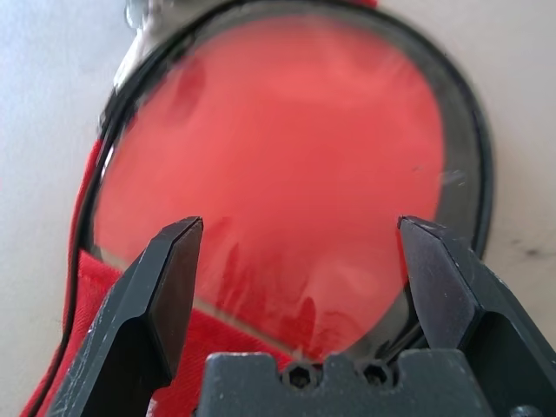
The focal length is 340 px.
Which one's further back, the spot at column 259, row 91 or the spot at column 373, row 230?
the spot at column 259, row 91
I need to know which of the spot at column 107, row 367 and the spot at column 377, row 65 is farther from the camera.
the spot at column 377, row 65
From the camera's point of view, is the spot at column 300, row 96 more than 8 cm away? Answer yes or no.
yes
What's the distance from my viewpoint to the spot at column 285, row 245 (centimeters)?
approximately 15.0 cm
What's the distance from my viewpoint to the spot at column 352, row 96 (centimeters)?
approximately 16.4 cm
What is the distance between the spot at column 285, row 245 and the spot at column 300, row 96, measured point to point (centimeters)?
approximately 7.5 cm
